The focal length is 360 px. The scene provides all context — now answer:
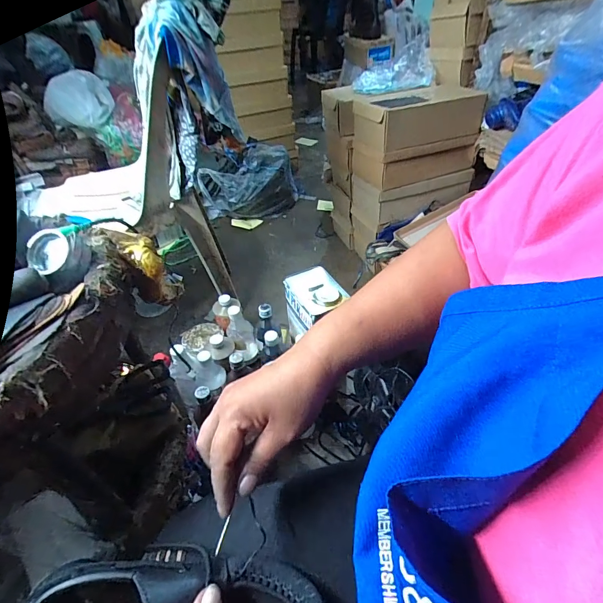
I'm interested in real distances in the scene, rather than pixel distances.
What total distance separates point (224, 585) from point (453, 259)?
0.308 meters

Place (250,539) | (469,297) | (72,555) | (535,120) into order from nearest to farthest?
1. (469,297)
2. (250,539)
3. (72,555)
4. (535,120)

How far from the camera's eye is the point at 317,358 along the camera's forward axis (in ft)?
0.950

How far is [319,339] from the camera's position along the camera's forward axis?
29.9 centimetres

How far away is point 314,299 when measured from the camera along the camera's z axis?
82.3cm

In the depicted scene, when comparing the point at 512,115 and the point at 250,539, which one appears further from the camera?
the point at 512,115

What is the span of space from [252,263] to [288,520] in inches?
39.46

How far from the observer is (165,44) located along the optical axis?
0.612 metres

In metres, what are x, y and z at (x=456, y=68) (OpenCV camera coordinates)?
(0.462, -0.692, 1.083)

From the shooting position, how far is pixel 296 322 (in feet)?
2.925

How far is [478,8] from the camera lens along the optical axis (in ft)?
3.227

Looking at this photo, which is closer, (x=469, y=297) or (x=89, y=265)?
(x=469, y=297)

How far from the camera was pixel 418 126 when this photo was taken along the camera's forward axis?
95.2cm

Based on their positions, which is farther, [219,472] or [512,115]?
[512,115]

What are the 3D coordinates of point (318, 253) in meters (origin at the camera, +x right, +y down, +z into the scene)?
(0.061, -0.171, 1.301)

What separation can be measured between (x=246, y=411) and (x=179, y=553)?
141 mm

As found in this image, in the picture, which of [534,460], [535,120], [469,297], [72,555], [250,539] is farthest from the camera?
[535,120]

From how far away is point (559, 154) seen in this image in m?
0.212

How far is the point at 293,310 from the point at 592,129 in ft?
2.366

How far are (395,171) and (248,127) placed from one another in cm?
84.0

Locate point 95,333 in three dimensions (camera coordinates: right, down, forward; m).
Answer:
(-0.188, 0.029, 0.332)

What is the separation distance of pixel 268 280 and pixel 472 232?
0.944 metres

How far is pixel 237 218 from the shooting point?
4.949 ft
